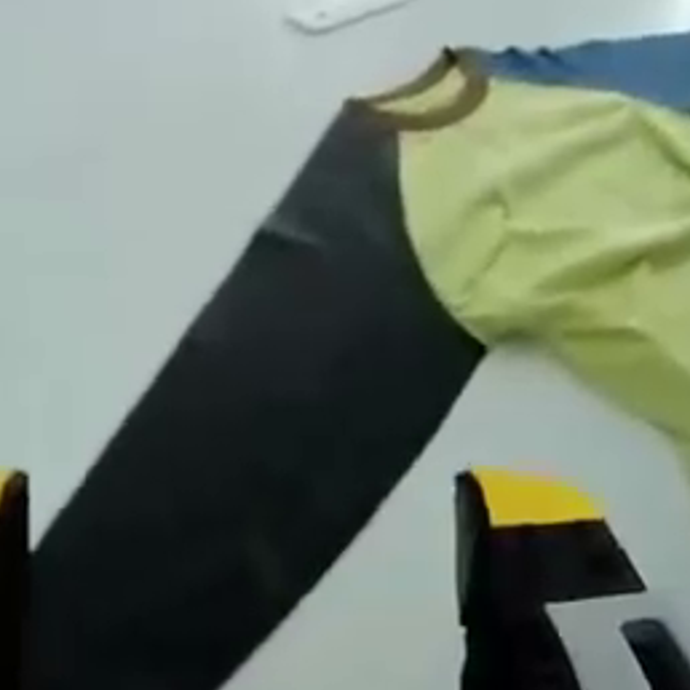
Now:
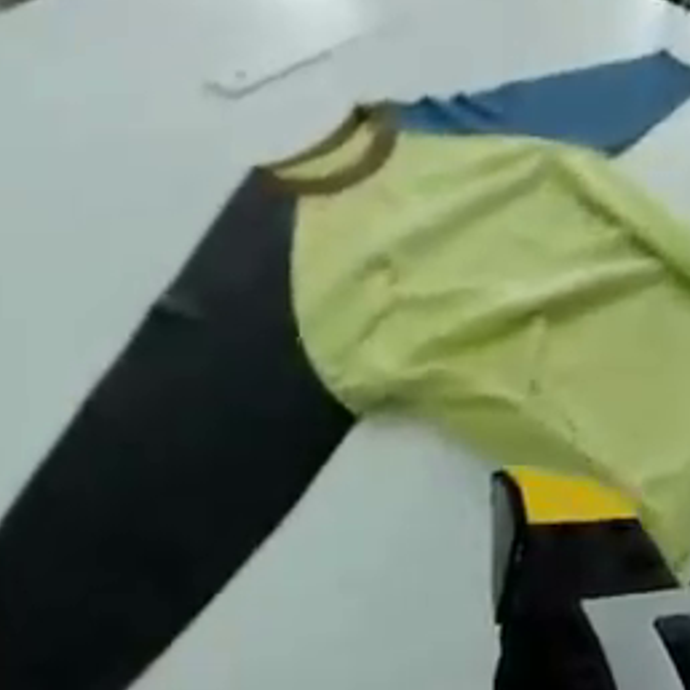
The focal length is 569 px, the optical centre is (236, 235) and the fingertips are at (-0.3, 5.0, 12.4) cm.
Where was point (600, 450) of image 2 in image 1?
out of view
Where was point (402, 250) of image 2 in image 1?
[513, 187]
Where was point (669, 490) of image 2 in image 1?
out of view
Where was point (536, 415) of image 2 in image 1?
[666, 348]
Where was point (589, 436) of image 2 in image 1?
out of view
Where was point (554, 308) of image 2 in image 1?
[658, 254]
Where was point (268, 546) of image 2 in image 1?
[408, 479]
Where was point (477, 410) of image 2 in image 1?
[605, 344]
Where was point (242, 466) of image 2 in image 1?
[370, 398]
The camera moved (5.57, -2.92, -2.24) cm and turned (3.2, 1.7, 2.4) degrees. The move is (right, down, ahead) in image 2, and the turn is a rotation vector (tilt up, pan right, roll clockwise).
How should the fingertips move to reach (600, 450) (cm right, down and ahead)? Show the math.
Match in image 1: out of view, so can't triangulate
Depth by eye ≈ 23.5 cm
Right of the camera ≈ 18.9 cm
Down from the camera ≈ 11.2 cm
From the fingertips = (right, down, depth) - fingertips = (18.9, 11.2, 23.5) - (-0.3, 5.0, 12.4) = (19.2, 6.2, 11.1) cm
Is that point where the fingertips would close? no
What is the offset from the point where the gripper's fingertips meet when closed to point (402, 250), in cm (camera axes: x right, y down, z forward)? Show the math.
Match in image 1: (513, 187)
Lens distortion: too large to triangulate
Depth by eye ≈ 35.6 cm
Right of the camera ≈ 10.7 cm
Down from the camera ≈ 0.9 cm
From the fingertips = (right, down, depth) - fingertips = (10.7, 0.9, 35.6) - (-0.3, 5.0, 12.4) = (11.0, -4.1, 23.2) cm
Is that point where the fingertips would close? no
